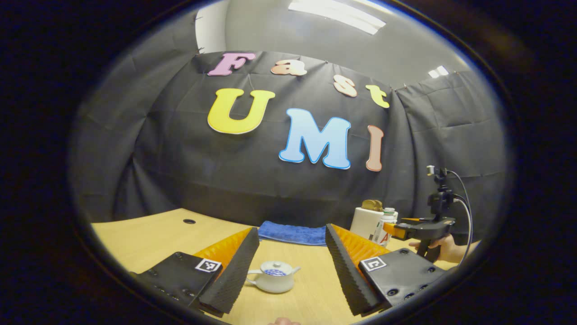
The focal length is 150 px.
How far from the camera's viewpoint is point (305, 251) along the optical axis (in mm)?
444

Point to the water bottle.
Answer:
(382,232)

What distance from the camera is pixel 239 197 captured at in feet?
2.116

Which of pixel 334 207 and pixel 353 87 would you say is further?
pixel 353 87

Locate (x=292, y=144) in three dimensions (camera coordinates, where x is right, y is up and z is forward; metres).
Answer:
(0.016, 0.130, 0.704)

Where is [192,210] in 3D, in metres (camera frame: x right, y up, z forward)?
(-0.528, -0.265, 0.625)

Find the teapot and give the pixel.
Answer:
(273, 276)

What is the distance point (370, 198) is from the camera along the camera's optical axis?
28.66 inches

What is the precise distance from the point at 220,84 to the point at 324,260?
1161 mm

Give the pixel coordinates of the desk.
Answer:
[148,229]

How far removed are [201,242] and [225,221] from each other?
0.283m

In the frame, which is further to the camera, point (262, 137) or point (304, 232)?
point (262, 137)

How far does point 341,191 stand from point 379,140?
47.3cm

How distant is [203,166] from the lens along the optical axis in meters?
0.635

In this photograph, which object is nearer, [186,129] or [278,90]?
[186,129]

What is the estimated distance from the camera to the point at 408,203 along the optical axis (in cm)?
70.4

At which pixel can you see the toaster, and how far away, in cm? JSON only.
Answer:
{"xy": [366, 221], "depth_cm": 57.4}

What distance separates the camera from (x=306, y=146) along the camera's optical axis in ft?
2.334

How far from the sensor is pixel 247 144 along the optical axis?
2.229 feet

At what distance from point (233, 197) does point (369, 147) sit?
82.1 cm

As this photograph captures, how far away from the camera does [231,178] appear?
0.647 meters
